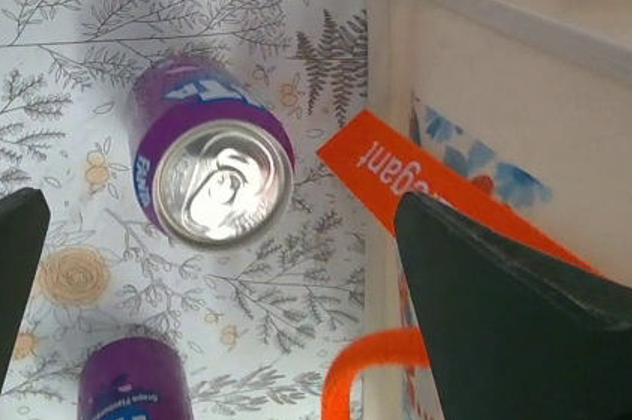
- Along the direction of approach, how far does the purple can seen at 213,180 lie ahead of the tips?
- Around 4.3 cm to go.
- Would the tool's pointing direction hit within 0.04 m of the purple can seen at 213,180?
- no
